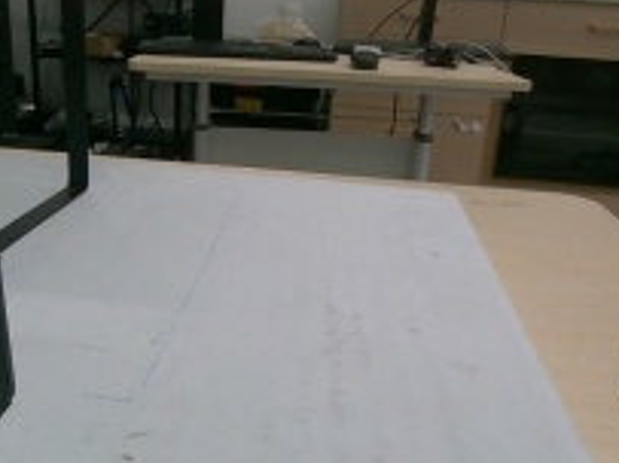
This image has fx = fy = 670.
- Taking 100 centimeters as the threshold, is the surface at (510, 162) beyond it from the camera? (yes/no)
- Yes.
